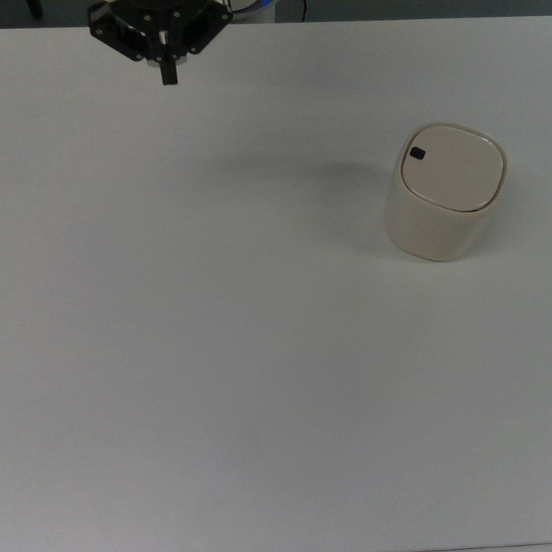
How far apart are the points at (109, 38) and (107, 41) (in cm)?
0.3
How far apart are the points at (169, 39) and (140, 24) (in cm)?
3.3
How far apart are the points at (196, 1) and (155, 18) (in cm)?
4.0
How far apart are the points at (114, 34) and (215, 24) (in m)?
0.09
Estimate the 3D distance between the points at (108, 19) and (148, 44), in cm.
4.0
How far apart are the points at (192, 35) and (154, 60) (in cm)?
4.3
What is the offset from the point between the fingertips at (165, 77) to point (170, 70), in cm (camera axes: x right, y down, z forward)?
0.9, 0.0, -2.4
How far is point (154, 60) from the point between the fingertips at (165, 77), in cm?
4.2
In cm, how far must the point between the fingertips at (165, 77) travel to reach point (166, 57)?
4.5
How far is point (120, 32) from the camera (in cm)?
61.8
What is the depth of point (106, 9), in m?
0.59
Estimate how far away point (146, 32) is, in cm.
60.6
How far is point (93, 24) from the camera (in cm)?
59.2
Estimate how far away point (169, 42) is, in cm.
62.3
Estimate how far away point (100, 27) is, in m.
0.60
